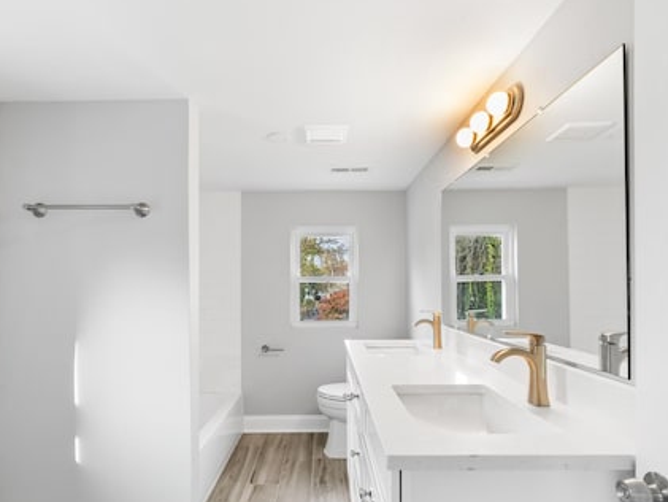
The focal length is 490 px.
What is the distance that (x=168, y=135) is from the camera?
2331 mm

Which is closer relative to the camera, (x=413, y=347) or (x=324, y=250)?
(x=413, y=347)

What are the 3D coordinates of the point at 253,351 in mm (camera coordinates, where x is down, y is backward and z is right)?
(907, -4334, -730)

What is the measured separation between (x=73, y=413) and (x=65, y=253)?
75 cm

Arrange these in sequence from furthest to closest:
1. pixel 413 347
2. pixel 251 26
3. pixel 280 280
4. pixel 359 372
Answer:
pixel 280 280 → pixel 413 347 → pixel 359 372 → pixel 251 26

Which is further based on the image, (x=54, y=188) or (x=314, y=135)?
(x=314, y=135)

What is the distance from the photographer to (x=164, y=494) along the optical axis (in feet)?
7.22

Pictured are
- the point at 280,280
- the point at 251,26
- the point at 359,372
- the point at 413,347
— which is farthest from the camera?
the point at 280,280

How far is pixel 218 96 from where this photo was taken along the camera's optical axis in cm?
229

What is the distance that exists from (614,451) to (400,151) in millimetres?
2408

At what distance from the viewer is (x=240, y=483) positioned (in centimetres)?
312

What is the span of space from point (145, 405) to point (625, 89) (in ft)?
7.17

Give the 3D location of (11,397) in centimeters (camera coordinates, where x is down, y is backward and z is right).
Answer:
(69, -222, -152)

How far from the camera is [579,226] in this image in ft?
5.15

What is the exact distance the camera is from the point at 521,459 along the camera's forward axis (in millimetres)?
1053

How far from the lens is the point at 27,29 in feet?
5.59

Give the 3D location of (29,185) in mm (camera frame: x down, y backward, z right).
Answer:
(-308, -2287, -1439)

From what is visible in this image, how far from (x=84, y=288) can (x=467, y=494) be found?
6.32 ft

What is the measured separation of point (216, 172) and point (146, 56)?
179 cm

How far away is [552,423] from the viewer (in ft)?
4.42

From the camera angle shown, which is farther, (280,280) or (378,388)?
(280,280)

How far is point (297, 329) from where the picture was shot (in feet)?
14.3

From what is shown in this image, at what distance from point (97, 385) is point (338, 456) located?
6.62 ft
